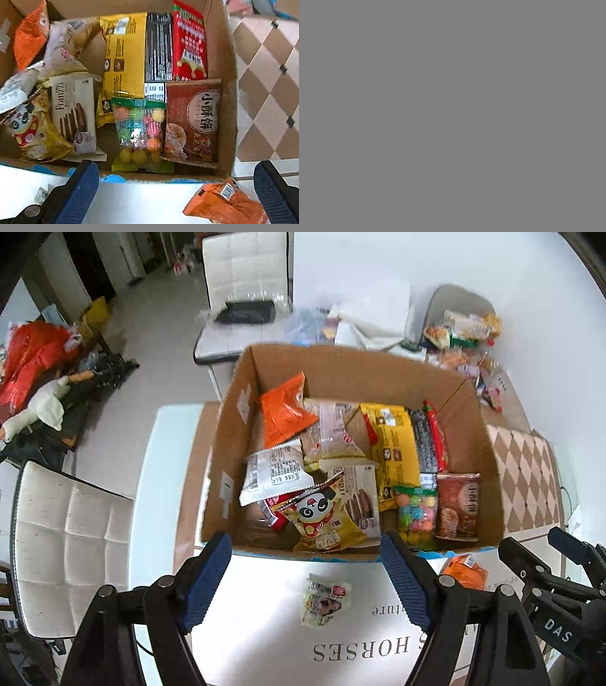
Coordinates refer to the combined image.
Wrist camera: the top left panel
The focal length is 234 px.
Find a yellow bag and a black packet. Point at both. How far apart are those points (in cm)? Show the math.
Yellow bag: pixel (123, 54), depth ≈ 27.9 cm
Black packet: pixel (158, 51), depth ≈ 28.3 cm
Gap in the image plane ≈ 4.3 cm
Depth gap = 28.3 − 27.9 = 0.4 cm
Distance = √(gap in the image plane² + depth gap²) = √(4.3² + 0.4²) = 4.3 cm
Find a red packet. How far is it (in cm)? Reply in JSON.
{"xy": [188, 45], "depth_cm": 29.3}
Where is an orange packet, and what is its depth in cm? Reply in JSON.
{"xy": [226, 213], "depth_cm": 24.2}
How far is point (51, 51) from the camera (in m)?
0.269
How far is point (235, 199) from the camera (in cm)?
25.1
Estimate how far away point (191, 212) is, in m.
0.257
